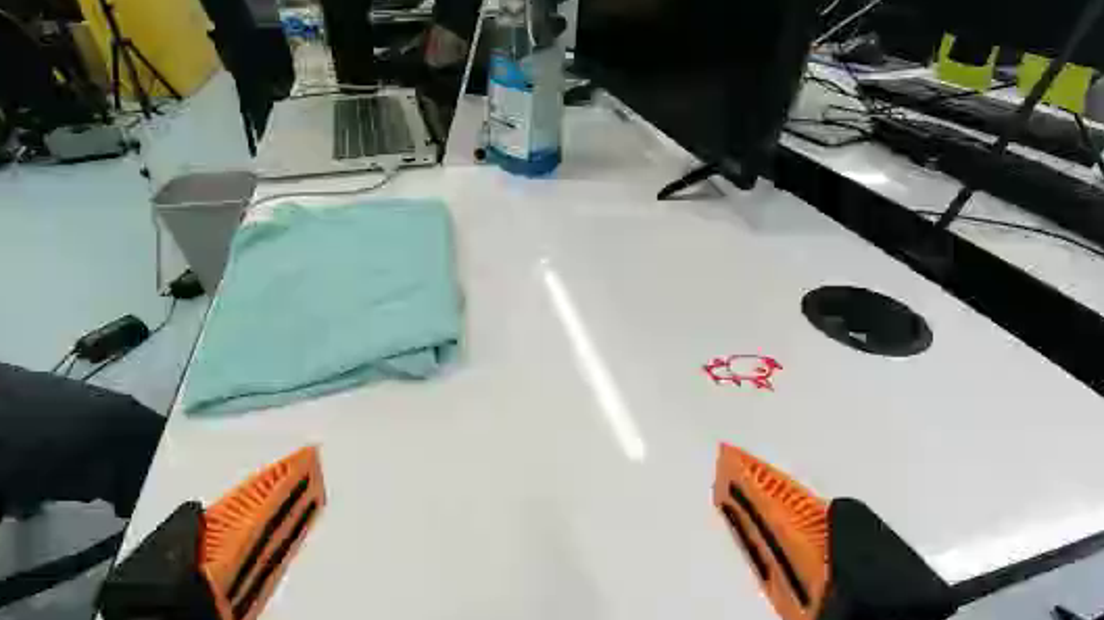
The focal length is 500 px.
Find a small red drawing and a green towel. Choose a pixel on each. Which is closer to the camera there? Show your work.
Small red drawing: pixel (744, 374), depth ≈ 33.5 cm
Green towel: pixel (334, 301), depth ≈ 38.6 cm
Comparison: 33.5 < 38.6
Closer: small red drawing
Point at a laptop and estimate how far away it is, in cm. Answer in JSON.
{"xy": [351, 134], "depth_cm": 68.5}
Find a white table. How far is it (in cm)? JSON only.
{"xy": [512, 593], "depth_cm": 22.0}
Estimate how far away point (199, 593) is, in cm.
11.4
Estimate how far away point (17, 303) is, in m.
1.759
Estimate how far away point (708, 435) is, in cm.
29.3
